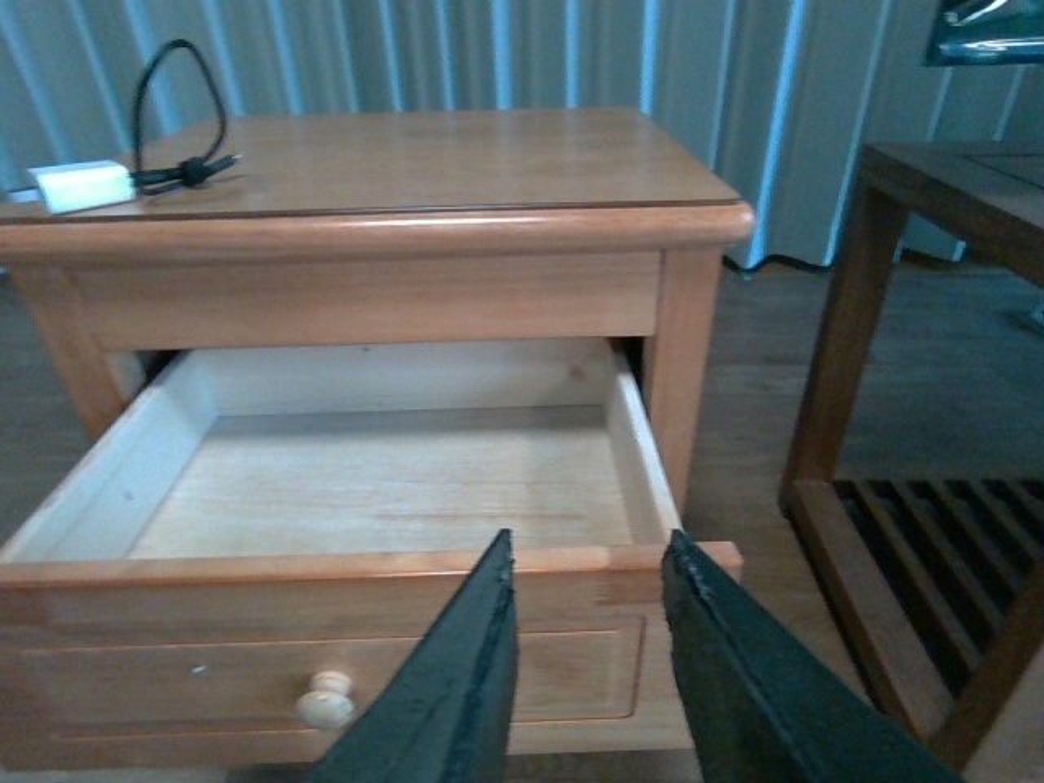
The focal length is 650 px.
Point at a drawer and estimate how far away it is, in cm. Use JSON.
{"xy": [284, 509], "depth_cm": 45.9}
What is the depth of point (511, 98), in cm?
144.7
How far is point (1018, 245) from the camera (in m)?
0.45
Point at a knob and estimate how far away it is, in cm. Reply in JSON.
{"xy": [323, 708], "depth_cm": 28.8}
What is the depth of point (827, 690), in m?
0.07
